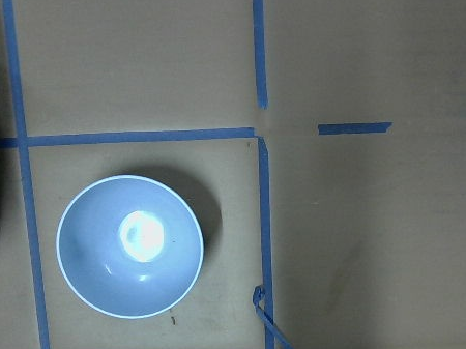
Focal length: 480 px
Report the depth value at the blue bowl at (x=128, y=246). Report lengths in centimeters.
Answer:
49.7
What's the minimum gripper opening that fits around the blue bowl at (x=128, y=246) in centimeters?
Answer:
13.9
